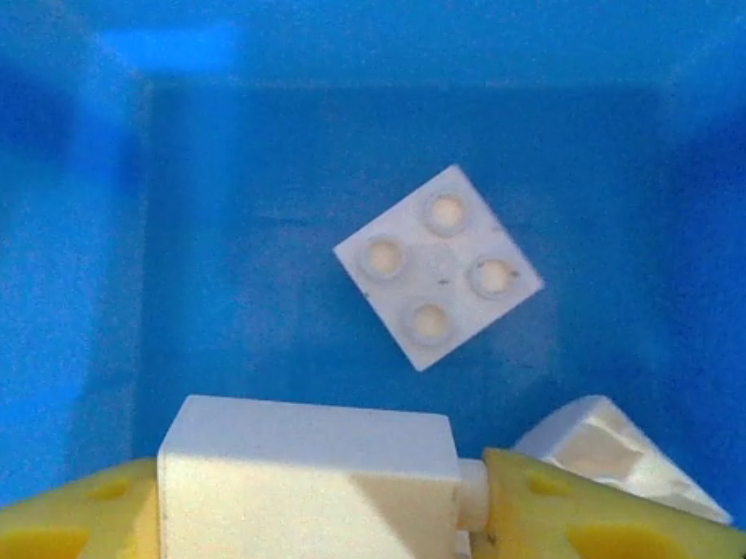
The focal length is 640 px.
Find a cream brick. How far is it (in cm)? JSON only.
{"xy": [293, 484], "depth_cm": 7.8}
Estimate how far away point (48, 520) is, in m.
0.071
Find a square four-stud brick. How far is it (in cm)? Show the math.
Position in the image: (437, 265)
Endpoints: (374, 312), (500, 224)
Apparent span = sqrt((500 - 374)^2 + (312 - 224)^2) = 154 px
True span ≈ 3.2 cm
Distance from the camera = focal length * true span / apparent span = 640 * 3.2 / 154 = 13.3 cm
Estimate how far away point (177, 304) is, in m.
0.158
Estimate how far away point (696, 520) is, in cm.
7.0
